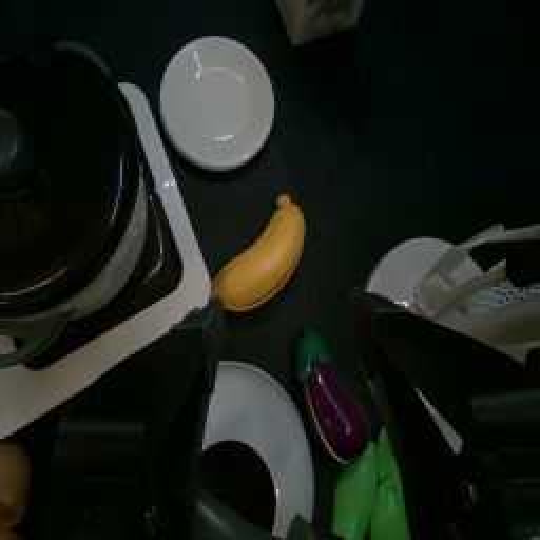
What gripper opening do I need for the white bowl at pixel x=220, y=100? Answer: about 0.101 m
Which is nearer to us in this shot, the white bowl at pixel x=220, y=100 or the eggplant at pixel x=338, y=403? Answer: the eggplant
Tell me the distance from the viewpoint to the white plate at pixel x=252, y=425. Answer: about 0.245 m
